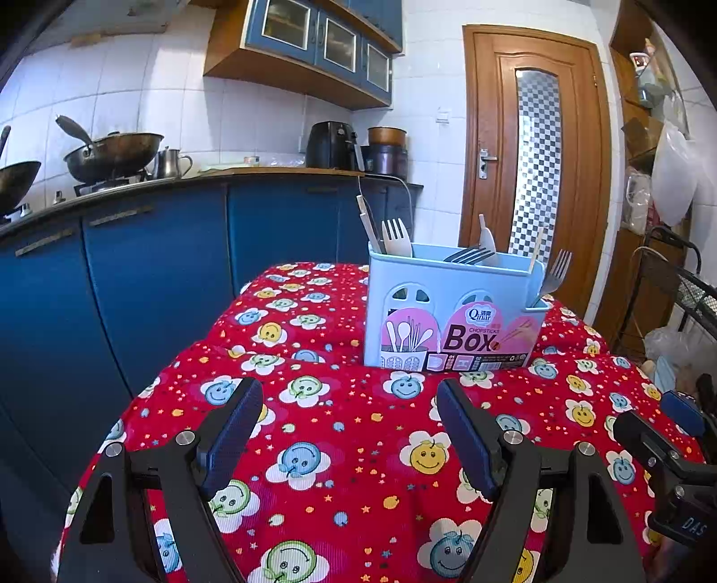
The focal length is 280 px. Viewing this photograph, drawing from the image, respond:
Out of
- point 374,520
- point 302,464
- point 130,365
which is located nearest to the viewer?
point 374,520

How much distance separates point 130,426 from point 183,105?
1.21 metres

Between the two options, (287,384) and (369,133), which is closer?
(287,384)

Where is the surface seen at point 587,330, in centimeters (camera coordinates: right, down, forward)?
(37.6, 3.7, 32.4)

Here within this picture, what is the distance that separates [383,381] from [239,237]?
0.61 metres

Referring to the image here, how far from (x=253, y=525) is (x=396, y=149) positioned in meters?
1.61

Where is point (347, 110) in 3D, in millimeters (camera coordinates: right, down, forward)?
(-30, -1323, 1520)

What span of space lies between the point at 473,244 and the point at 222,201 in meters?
1.35

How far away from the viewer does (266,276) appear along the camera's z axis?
1.534 ft

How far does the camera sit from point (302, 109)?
1.24 metres

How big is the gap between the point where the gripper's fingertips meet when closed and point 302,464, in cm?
7.8

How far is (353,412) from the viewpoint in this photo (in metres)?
0.20

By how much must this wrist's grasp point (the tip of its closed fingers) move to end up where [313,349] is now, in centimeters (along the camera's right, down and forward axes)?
(-4.3, 1.2, 17.3)

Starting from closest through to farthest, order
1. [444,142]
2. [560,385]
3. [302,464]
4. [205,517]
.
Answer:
1. [205,517]
2. [302,464]
3. [560,385]
4. [444,142]

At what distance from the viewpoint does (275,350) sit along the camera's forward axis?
0.951 feet

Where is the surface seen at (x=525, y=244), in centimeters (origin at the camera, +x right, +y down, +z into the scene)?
(96.4, -35.2, 130.0)

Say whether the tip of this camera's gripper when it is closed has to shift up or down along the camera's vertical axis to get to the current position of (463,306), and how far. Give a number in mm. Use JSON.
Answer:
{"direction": "up", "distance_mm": 35}

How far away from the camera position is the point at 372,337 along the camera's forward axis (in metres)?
0.25

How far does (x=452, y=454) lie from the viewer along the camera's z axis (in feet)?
0.54

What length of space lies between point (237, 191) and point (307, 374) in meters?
0.59

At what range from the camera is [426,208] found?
1562 mm

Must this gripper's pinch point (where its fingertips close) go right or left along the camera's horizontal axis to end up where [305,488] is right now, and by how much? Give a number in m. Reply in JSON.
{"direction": "left", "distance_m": 0.028}

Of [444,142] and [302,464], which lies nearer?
[302,464]

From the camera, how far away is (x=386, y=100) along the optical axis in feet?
4.45

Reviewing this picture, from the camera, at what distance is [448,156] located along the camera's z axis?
4.485 ft

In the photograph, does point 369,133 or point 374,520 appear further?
point 369,133

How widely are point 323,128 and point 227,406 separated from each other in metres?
1.36
